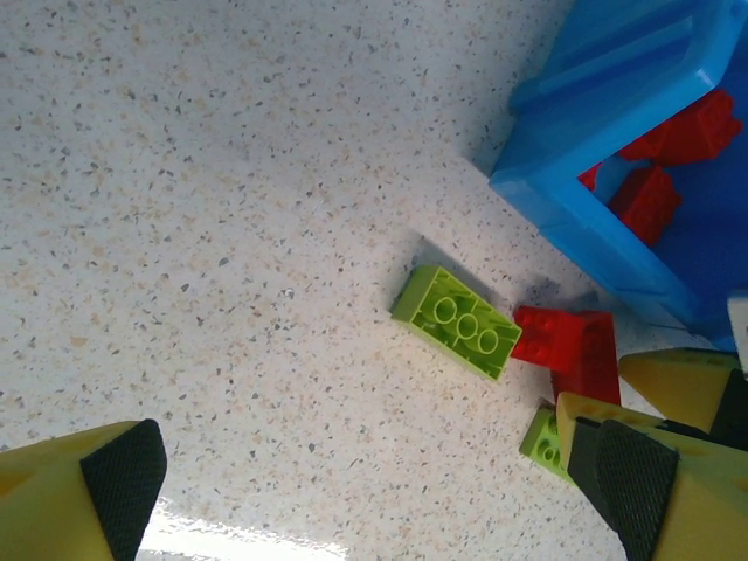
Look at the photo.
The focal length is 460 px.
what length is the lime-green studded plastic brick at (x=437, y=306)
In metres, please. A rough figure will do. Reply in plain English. At full length, the lime-green studded plastic brick at (x=437, y=306) measures close to 0.07 metres.
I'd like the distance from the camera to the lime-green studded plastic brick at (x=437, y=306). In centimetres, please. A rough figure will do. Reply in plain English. The z-distance from the camera to the lime-green studded plastic brick at (x=437, y=306) is 23 centimetres.
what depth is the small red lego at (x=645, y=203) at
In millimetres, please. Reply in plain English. The small red lego at (x=645, y=203) is at a depth of 284 millimetres.
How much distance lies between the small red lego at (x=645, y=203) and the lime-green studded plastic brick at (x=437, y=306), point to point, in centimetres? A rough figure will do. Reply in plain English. The distance separating the small red lego at (x=645, y=203) and the lime-green studded plastic brick at (x=437, y=306) is roughly 16 centimetres.
